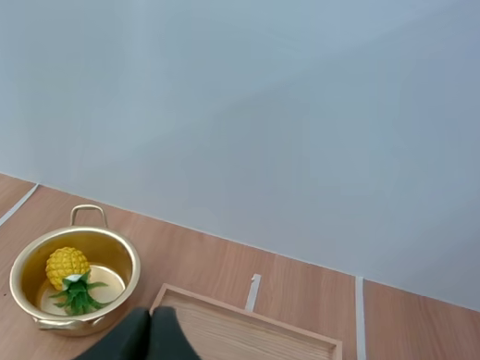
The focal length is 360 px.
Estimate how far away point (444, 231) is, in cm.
49.8
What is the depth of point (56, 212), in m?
0.648
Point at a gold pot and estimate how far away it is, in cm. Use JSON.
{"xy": [114, 259], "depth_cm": 54.4}
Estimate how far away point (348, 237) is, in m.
0.555
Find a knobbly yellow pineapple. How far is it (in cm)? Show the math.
Pixel: (67, 261)
Opposite edges: (48, 277), (83, 252)
Span in the image = √((83 - 48)² + (277 - 252)²) = 43 px
Actual span ≈ 5.7 cm
Distance from the camera = focal length · actual span / span in the image = 360 · 5.7 / 43 = 47.7 cm
